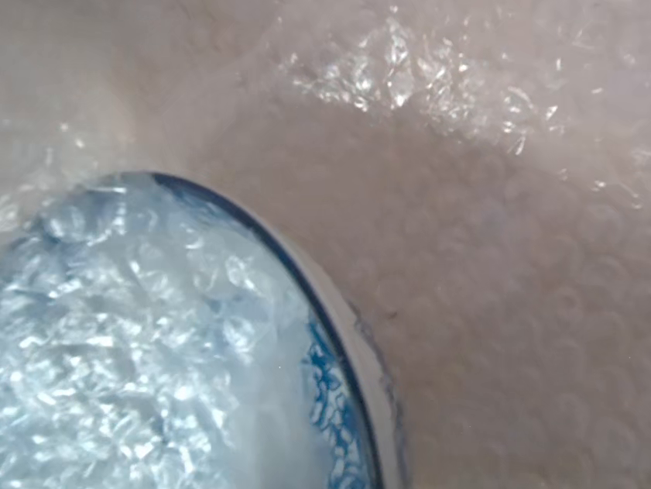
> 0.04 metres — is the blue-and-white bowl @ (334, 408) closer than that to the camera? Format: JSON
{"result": false}
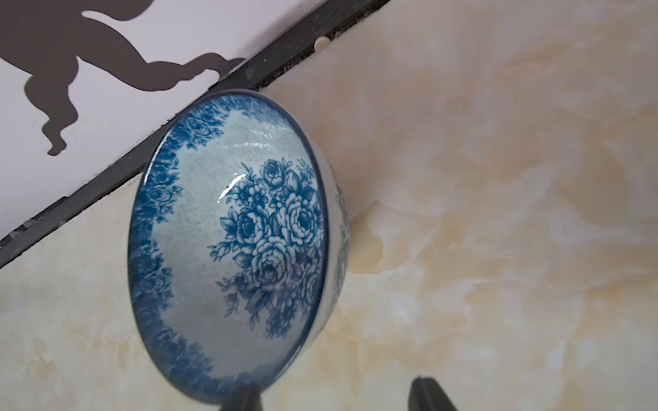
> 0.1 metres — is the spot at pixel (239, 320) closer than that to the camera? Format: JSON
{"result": false}
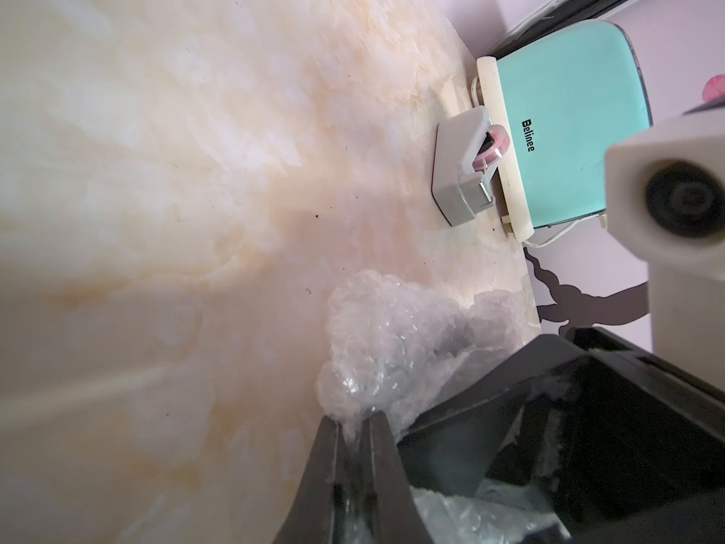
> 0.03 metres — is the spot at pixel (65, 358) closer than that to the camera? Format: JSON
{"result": false}
